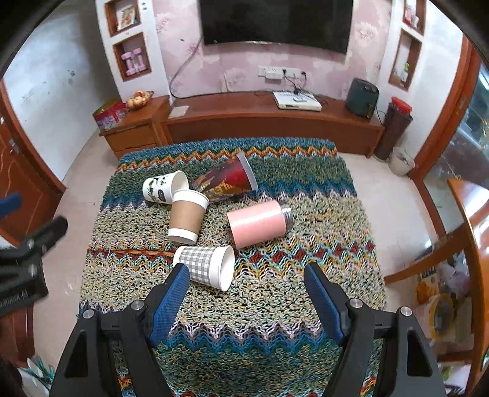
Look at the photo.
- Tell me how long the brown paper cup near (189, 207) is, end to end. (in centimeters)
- 9 cm
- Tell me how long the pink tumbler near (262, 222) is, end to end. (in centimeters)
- 10 cm
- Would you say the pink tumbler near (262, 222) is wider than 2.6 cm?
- yes
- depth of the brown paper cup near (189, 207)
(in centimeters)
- 31 cm
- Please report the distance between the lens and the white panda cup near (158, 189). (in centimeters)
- 35 cm
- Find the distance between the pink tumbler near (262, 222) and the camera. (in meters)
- 0.30 m
